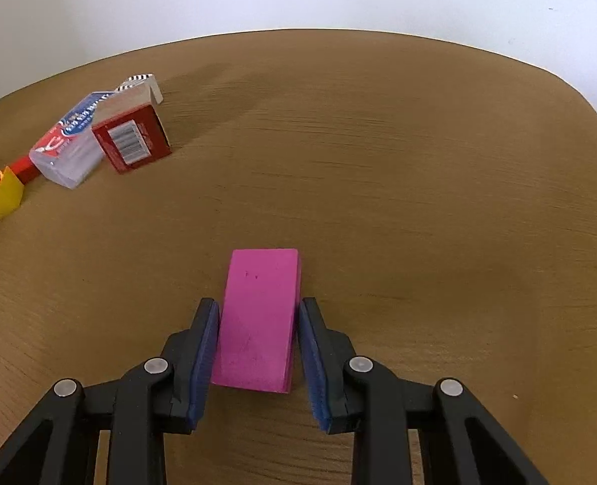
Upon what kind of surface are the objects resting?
The objects are resting on a brown tabletop with a wood-grain appearance and a curved edge.
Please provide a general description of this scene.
A two-fingered black gripper is positioned around a pink rectangular block in the foreground. Several small items, including a red box with a barcode and a clear package with a red and blue label, are grouped at the upper left. The rest of the visible surface is largely empty.
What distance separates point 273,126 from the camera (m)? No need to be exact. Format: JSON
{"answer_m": 0.21}
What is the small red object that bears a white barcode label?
A small box
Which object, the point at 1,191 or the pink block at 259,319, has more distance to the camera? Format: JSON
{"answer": "point at 1,191"}
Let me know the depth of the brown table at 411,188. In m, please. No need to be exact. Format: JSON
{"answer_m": 0.17}
